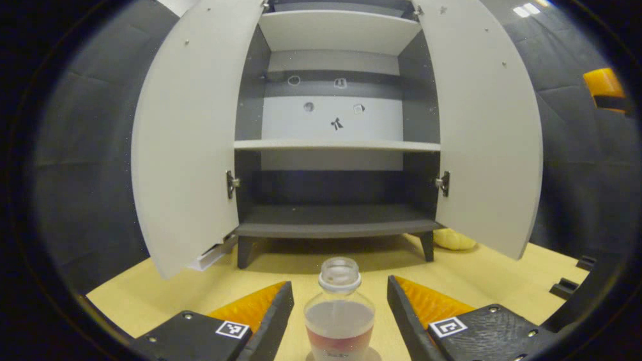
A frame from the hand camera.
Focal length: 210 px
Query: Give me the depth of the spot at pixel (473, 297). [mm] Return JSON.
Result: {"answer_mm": 257}
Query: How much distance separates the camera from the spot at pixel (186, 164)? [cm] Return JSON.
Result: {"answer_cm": 25.4}
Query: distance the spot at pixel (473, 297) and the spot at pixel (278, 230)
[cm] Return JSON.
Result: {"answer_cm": 44.4}
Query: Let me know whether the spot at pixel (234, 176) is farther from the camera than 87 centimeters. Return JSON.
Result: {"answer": false}
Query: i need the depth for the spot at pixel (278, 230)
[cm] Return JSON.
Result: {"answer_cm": 40.2}
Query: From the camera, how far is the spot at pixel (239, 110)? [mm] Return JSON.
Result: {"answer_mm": 444}
